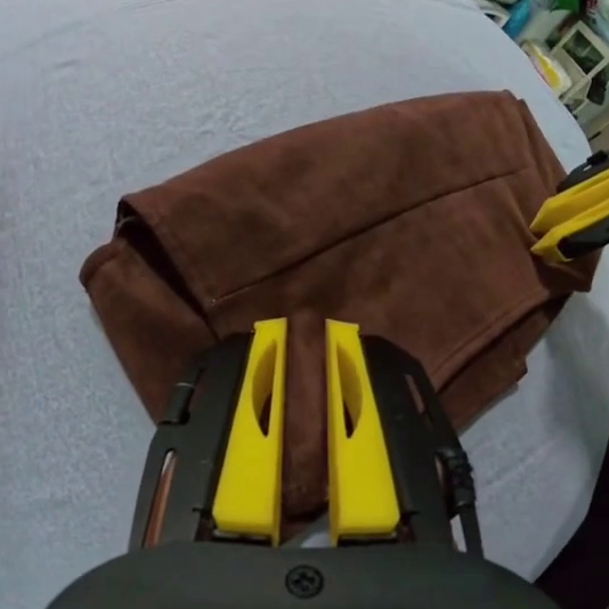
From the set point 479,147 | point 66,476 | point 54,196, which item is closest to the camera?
point 66,476

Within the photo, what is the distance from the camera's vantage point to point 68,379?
208mm

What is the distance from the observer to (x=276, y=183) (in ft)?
0.798

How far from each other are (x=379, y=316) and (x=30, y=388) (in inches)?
11.50

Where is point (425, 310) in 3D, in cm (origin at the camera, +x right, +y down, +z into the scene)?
(10.1, 0.4, 25.7)

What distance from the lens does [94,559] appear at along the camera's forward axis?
171 mm

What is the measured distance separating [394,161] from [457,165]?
0.267ft

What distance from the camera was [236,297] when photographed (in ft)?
0.730

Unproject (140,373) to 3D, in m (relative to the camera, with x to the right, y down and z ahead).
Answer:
(-0.114, 0.046, 0.203)

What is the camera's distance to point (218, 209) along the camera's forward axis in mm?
225

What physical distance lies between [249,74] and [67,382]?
363 millimetres

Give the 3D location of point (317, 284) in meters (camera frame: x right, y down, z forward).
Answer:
(0.010, -0.015, 0.239)

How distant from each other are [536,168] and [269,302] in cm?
40.4

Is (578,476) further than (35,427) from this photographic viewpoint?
Yes

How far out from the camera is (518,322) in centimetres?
28.4

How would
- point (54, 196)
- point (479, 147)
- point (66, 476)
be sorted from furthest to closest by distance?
1. point (479, 147)
2. point (54, 196)
3. point (66, 476)

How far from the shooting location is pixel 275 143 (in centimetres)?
25.1

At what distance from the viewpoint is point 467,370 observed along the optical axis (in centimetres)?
25.7

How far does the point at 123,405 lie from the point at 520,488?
1.252ft

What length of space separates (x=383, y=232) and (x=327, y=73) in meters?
0.238

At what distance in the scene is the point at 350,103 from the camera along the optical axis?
12.96 inches

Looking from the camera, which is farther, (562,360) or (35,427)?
(562,360)

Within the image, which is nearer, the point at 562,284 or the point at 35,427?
the point at 35,427
